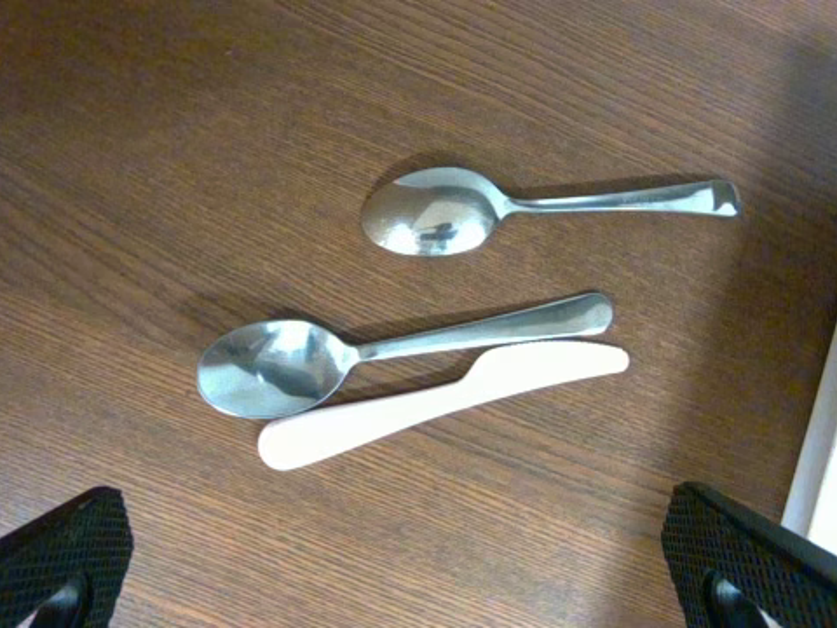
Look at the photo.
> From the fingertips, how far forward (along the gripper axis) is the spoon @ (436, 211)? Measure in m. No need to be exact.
0.19 m
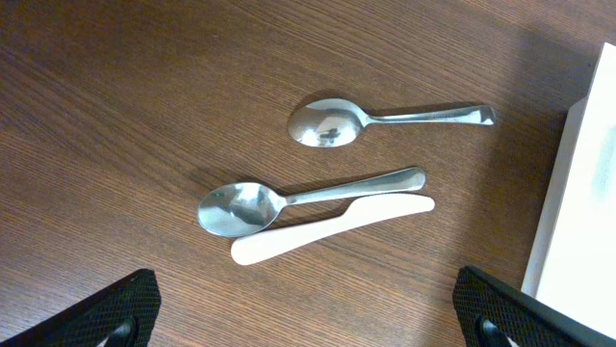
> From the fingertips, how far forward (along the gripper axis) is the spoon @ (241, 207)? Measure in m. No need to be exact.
0.13 m
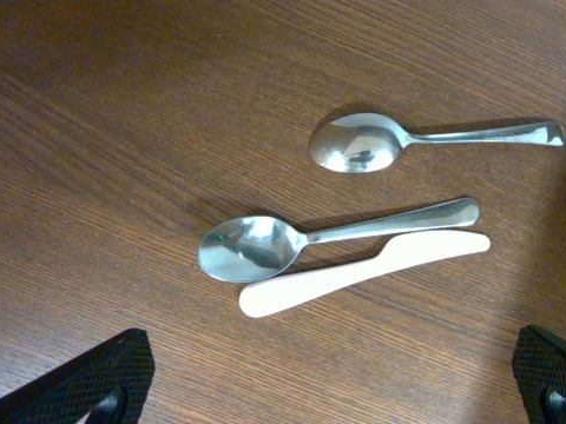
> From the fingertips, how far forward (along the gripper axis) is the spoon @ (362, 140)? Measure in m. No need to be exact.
0.19 m
